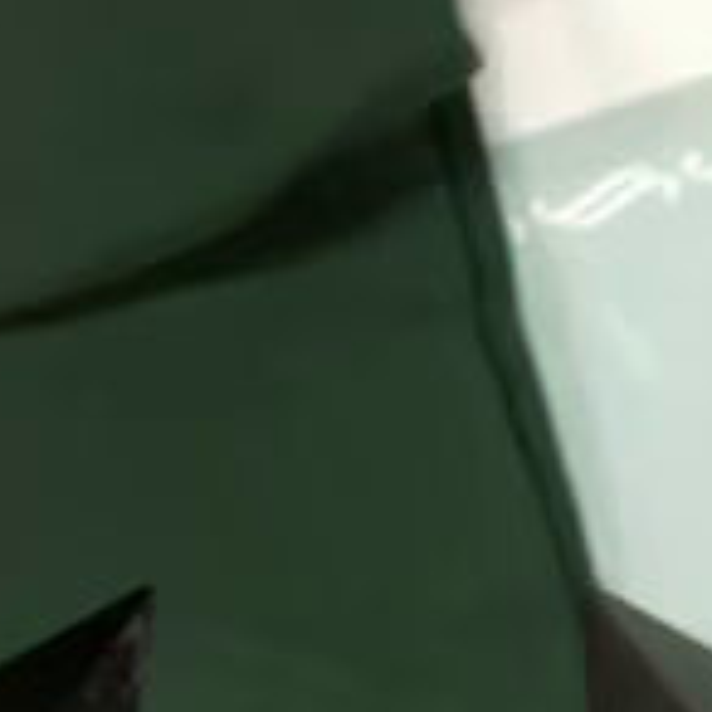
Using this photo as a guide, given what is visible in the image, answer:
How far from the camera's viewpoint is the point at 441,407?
0.953 ft

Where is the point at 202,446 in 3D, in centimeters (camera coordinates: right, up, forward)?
(-4.4, -2.6, 32.2)

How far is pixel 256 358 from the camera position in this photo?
12.16 inches

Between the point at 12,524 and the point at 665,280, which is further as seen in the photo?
the point at 12,524

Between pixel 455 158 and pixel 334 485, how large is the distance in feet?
0.312

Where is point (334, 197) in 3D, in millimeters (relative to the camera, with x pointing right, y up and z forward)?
(-6, 41, 292)

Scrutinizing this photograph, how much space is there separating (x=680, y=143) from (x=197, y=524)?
0.172 meters

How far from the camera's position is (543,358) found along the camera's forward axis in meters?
0.277

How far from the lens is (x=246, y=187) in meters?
0.298

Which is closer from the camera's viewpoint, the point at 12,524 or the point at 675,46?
the point at 675,46

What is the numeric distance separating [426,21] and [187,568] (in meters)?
0.171

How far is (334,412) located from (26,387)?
0.339 ft

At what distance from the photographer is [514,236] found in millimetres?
273

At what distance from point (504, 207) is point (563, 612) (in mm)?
106

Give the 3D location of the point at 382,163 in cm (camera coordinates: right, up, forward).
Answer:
(0.7, 4.9, 28.4)

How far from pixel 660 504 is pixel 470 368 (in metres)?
0.058

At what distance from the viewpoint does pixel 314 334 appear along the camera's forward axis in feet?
0.986

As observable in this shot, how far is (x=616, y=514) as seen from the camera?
277 millimetres

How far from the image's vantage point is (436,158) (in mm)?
278

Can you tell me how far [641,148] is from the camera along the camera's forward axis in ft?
0.841
